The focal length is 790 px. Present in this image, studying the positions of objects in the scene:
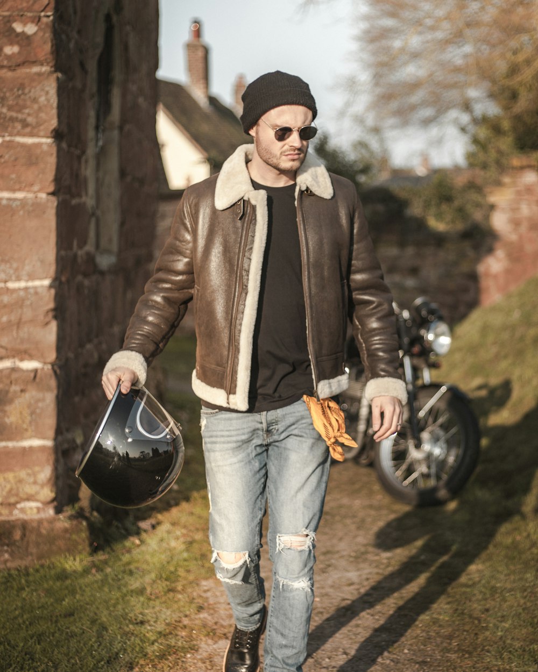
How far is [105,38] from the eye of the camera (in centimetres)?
522

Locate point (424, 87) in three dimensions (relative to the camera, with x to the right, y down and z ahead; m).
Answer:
(2.99, -4.80, 15.16)

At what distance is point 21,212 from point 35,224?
9cm

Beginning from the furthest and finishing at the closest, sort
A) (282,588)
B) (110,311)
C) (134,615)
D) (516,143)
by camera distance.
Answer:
(516,143)
(110,311)
(134,615)
(282,588)

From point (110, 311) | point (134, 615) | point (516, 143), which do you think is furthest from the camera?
point (516, 143)

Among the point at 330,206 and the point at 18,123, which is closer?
the point at 330,206

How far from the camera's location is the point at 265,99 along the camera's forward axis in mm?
2729

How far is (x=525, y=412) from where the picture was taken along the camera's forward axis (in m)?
6.52

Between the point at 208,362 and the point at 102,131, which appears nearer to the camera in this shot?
the point at 208,362

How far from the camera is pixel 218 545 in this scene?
9.21 feet

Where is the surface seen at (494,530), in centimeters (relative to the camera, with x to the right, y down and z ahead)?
(134, 116, 469)

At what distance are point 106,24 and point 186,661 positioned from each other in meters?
3.99

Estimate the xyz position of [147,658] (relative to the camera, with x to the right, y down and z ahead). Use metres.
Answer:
(-0.50, 1.32, 3.21)

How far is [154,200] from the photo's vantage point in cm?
634

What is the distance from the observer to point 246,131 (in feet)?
9.38

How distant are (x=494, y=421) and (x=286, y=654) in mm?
4377

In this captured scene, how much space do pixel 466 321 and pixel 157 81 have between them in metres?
6.83

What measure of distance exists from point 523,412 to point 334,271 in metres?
4.29

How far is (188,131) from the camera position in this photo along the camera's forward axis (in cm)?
2609

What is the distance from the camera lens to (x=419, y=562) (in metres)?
4.32

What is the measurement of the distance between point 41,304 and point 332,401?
5.87 feet

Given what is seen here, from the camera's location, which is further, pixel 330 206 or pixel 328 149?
pixel 328 149

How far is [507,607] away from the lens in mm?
3676
